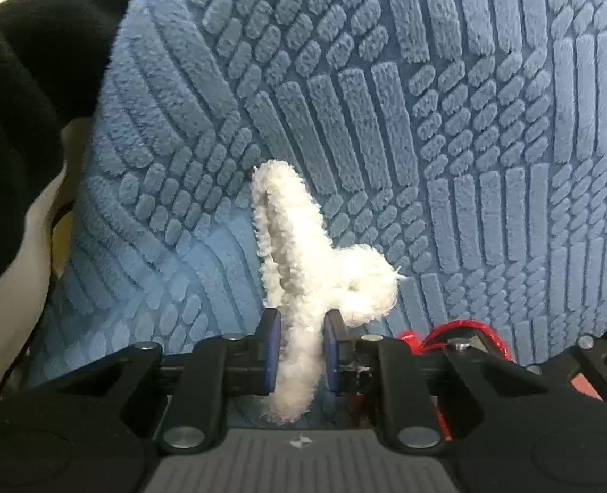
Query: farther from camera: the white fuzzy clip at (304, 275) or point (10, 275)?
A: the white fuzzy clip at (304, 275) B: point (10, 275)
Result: A
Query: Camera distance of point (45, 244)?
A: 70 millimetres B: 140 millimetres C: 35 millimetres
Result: B
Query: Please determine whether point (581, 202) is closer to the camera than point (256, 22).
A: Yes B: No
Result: B
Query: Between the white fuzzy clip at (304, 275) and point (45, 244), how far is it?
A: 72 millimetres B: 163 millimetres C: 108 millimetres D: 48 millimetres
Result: C
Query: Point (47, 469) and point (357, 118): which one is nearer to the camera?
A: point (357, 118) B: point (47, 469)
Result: B
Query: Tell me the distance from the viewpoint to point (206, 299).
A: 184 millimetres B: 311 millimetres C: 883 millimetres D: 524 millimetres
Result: A
